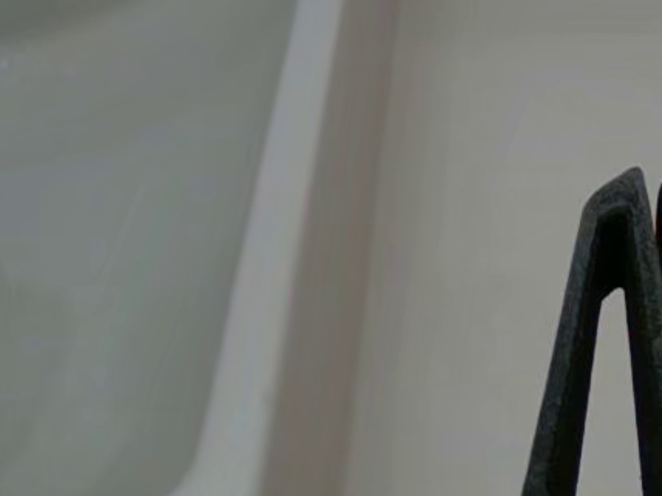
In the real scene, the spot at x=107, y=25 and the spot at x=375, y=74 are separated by 16.9 centimetres, point to point.
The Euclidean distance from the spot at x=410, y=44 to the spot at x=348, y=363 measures 14.3 centimetres.
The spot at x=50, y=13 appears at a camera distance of 47.8 centimetres.
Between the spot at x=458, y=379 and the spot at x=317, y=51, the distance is 10.7 centimetres.
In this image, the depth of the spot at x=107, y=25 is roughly 47.2 centimetres.
